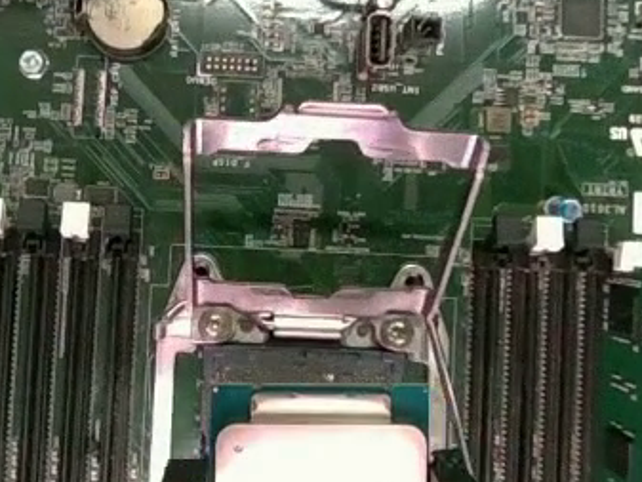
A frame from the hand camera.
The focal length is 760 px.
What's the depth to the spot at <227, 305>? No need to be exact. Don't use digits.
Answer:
nineteen centimetres
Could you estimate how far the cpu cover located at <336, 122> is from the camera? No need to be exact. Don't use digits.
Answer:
fourteen centimetres
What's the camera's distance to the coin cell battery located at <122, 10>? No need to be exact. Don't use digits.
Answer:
nineteen centimetres
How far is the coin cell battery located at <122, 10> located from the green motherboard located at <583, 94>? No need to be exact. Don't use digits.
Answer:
thirteen centimetres
